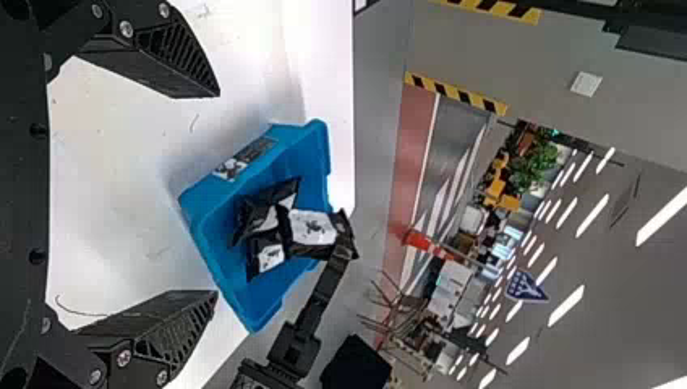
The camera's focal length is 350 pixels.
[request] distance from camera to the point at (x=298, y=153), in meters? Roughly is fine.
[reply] 0.56 m
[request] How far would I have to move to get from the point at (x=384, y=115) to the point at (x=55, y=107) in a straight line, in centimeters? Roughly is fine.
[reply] 260 cm
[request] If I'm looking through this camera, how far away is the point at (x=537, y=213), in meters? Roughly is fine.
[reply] 9.48 m
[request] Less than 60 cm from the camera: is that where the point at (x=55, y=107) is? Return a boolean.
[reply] true
